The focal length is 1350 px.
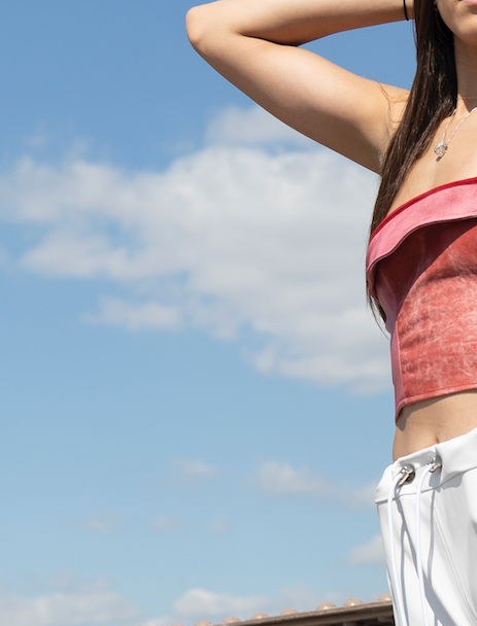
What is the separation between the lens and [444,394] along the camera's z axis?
88.1 inches

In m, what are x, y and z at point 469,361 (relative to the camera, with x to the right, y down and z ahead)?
(0.38, 0.08, 2.21)

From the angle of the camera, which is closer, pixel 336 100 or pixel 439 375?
pixel 439 375

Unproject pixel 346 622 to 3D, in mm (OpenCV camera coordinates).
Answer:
(393, 1120, 4876)

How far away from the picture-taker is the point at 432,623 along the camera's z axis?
87.0 inches

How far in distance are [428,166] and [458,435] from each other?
1.88 ft

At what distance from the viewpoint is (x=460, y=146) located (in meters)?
2.45

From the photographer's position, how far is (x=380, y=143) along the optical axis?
2.76 meters

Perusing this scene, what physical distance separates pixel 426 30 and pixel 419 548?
1.08m

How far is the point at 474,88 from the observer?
101 inches

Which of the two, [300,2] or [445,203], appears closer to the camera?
[445,203]

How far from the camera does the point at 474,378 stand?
2191 millimetres

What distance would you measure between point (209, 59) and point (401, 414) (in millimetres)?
996

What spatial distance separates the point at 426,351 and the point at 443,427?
0.44 feet

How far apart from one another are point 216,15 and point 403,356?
101 centimetres

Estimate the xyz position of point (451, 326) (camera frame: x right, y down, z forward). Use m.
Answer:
(0.36, 0.02, 2.24)

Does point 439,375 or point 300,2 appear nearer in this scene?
point 439,375

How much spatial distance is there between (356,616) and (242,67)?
251cm

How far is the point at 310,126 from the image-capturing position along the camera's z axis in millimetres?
2859

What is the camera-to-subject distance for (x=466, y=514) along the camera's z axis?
2096 millimetres

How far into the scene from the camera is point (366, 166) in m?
2.84
